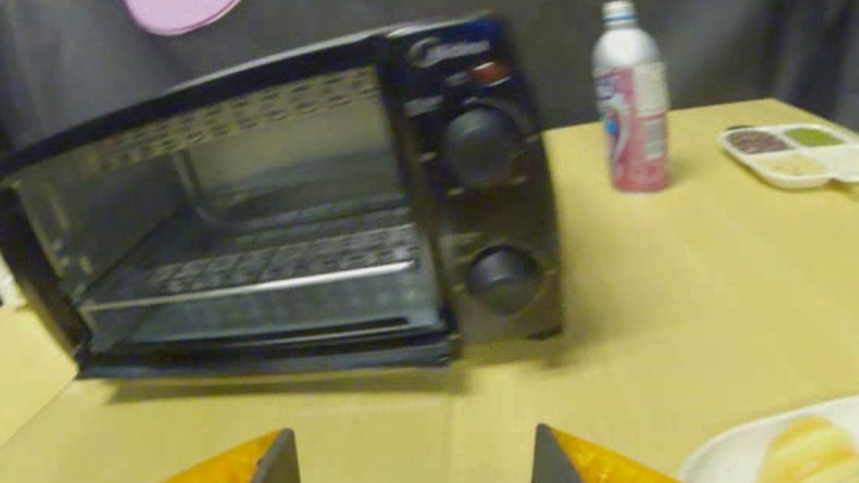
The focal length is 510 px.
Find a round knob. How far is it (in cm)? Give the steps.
Position in the image: (480, 136)
Edges: (441, 148), (521, 148)
Size in pixels = 521 - 441 = 80 px
Actual size ≈ 3.2 cm
Depth = focal length · actual size / size in pixels = 510 · 3.2 / 80 = 20.4 cm
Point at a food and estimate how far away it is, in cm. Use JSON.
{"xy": [813, 471], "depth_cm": 14.2}
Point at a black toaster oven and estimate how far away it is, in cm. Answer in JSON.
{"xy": [279, 214], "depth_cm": 44.7}
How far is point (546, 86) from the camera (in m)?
0.649
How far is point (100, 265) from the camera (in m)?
0.311
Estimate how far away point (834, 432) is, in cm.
15.4
